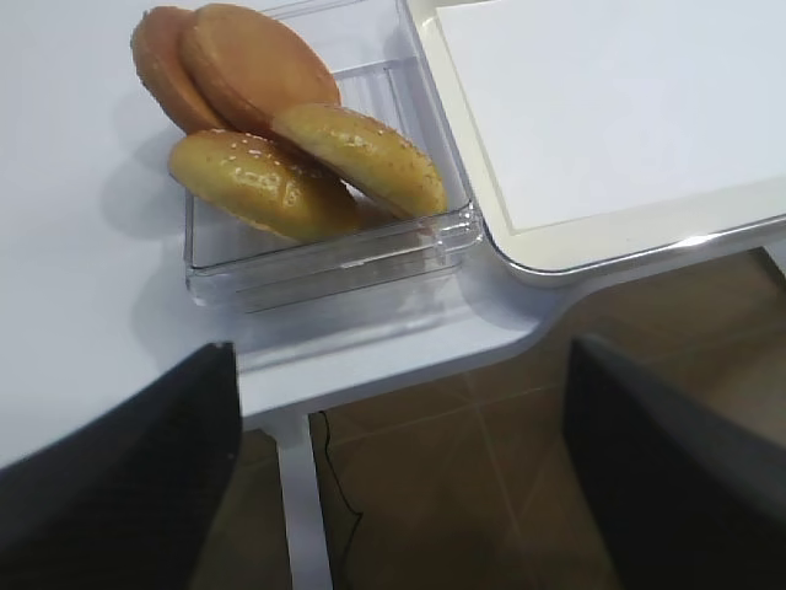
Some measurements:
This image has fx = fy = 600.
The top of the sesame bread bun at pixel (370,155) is 93 mm above the table.
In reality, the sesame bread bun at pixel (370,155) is 30 mm wide.
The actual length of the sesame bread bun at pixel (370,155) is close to 80 mm.
